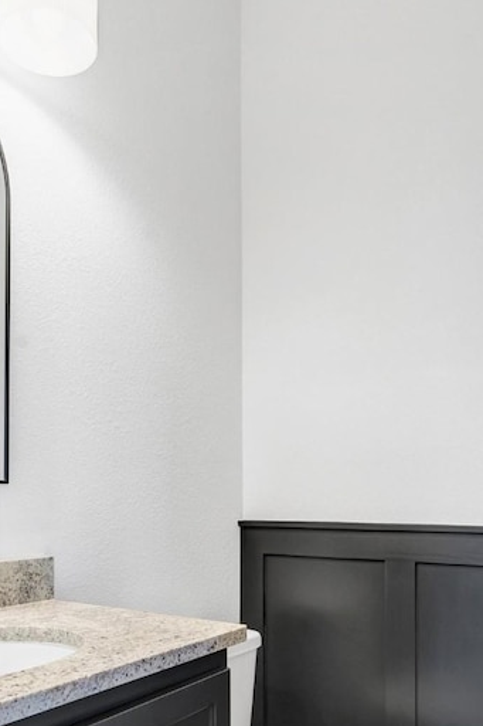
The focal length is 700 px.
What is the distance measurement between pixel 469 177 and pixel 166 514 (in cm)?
124

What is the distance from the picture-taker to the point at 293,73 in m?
2.44

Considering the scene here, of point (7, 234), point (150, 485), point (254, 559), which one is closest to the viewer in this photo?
point (7, 234)

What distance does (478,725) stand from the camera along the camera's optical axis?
179 cm

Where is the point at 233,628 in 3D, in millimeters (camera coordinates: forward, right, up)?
(1144, -14, -453)

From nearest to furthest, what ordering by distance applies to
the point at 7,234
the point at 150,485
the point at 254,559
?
the point at 7,234
the point at 150,485
the point at 254,559

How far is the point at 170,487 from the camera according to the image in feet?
6.40

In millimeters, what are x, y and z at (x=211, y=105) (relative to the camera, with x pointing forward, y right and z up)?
(2364, -98, 789)

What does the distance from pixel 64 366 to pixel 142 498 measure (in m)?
0.42

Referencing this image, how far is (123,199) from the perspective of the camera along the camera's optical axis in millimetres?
1914

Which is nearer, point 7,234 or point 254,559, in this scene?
point 7,234

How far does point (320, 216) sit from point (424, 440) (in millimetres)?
778

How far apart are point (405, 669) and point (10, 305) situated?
1436 millimetres

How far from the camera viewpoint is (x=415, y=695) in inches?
74.2

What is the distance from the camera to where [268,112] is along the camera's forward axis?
2471mm

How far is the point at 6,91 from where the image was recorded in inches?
63.0

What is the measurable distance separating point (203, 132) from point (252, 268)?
1.43 ft

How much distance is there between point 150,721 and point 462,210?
1611 mm

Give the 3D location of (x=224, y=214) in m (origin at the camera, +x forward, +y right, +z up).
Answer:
(2.37, -0.06, 0.46)

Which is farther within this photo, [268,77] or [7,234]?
[268,77]

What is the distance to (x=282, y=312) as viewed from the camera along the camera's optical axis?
2.32 metres

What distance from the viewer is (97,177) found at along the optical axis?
1.83 m

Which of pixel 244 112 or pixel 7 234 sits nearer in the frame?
pixel 7 234
